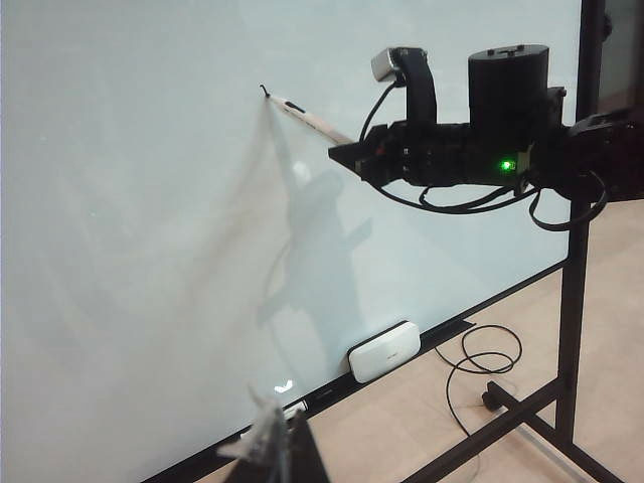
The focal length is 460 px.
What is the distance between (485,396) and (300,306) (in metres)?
1.04

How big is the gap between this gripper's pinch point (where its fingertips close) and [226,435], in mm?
661

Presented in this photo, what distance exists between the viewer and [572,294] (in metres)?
0.99

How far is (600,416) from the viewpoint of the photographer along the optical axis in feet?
4.47

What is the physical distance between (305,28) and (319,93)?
2.93 inches

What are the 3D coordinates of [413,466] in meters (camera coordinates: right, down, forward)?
(0.241, 0.657, 1.347)

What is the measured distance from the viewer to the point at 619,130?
338 millimetres

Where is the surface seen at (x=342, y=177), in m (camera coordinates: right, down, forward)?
(0.016, -0.090, 0.632)

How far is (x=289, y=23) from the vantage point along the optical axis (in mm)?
530

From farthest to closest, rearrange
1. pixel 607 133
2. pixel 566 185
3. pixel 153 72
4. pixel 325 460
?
1. pixel 325 460
2. pixel 153 72
3. pixel 566 185
4. pixel 607 133

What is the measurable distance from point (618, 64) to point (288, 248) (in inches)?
129.65

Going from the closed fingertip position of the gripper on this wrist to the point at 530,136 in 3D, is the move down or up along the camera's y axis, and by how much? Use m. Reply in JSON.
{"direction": "up", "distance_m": 0.125}

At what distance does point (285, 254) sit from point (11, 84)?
1.157ft

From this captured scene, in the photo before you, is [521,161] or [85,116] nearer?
[521,161]

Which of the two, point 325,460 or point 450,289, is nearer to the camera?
point 450,289

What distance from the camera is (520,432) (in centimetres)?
137.1

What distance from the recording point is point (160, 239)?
54.7 cm

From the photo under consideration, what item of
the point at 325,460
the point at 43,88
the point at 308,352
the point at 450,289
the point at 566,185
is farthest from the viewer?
the point at 325,460

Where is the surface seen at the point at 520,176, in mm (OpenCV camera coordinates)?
(161, -56, 389)

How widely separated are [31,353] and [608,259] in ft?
7.15

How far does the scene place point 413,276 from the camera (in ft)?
2.48

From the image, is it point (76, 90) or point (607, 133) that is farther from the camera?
point (76, 90)

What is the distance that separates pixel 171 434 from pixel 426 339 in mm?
434

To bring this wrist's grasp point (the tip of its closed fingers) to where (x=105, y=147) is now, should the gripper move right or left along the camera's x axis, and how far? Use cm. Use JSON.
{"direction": "left", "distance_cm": 23.0}

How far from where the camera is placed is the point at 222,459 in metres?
0.67

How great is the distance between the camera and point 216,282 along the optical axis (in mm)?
599

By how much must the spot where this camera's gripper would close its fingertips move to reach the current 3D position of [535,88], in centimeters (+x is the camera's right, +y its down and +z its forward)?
(17.0, -15.9, 26.5)
